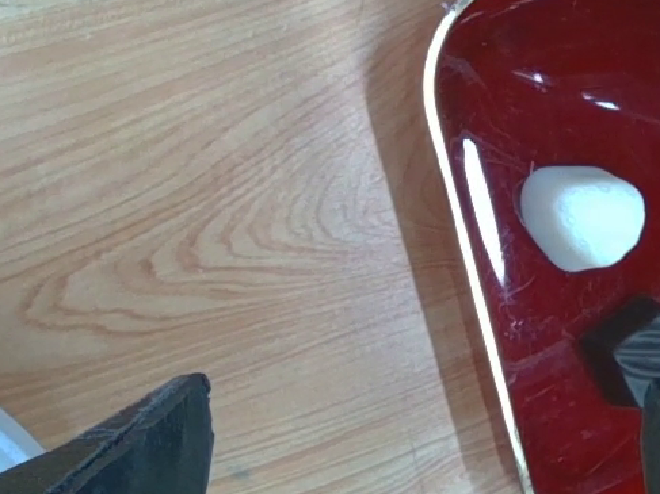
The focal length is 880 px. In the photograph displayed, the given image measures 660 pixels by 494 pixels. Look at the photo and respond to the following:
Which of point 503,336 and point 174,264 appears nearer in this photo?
point 174,264

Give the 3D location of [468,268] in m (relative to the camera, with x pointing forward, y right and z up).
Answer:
(0.232, 0.037, -0.006)

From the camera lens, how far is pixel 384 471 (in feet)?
0.825

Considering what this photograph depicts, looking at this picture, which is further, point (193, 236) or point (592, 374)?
point (592, 374)

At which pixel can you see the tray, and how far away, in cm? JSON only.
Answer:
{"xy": [568, 83], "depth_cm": 24.9}

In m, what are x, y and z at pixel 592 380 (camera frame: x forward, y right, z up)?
(0.262, 0.081, -0.041)

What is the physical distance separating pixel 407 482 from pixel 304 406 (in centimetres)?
4.0

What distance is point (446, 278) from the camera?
0.817 feet

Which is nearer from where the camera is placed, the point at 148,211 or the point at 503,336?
the point at 148,211

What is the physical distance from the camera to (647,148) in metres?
0.258

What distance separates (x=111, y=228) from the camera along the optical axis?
22.4 centimetres

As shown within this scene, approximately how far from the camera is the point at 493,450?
260 mm

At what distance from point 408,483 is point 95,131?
0.129 meters

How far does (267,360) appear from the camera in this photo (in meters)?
0.238

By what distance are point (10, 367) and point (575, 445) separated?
0.162m

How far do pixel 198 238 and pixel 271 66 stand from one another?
48mm

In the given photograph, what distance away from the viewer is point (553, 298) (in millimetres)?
256

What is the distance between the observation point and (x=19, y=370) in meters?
0.223
